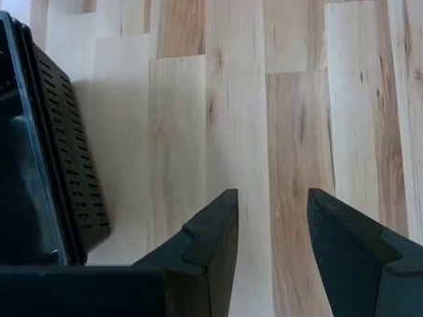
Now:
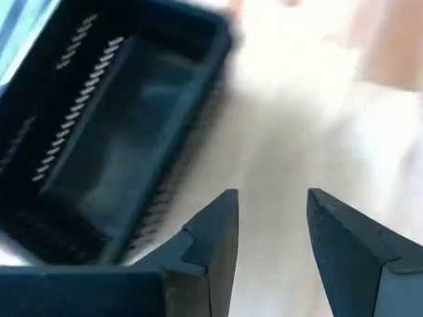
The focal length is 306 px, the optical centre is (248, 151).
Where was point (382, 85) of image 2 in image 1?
[175, 56]
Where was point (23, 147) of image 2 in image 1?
out of view
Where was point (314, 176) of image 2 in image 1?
[145, 149]
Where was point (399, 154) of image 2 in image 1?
[203, 107]
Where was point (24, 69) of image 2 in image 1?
out of view
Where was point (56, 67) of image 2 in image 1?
out of view
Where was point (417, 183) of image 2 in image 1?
[222, 125]
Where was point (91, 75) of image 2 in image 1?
out of view
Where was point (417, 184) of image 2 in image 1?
[222, 126]
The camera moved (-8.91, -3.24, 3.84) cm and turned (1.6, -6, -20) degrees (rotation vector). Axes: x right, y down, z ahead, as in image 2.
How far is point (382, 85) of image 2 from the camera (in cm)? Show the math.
Same point in image 1: (175, 56)
Lens distortion: small
Corrected for the turn = (175, 56) rotated by (-1.6, 6, 20) degrees = (242, 53)
Disparity in x = 242 − 382 = -140 px
Pixels from centre = 242 − 248 = -6 px
Depth = (focal length × move right − pixels from centre × move ahead) ÷ disparity = (306 × (-8.91) − (-6) × 3.84) ÷ (-140) = (-2726.46 − (-23.04)) ÷ (-140) = -2703.42 ÷ (-140) = 19.3 cm
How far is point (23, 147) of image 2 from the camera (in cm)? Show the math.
Same point in image 1: out of view, so can't triangulate
Estimated depth ≈ 18.9 cm
